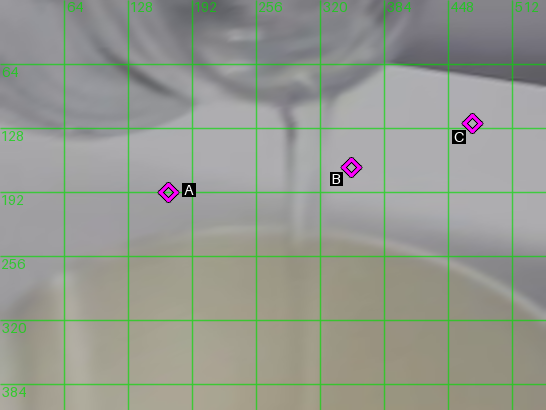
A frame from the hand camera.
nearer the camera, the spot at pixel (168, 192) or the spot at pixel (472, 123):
the spot at pixel (168, 192)
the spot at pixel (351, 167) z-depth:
45.0 cm
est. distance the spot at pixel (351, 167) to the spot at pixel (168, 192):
9.5 cm
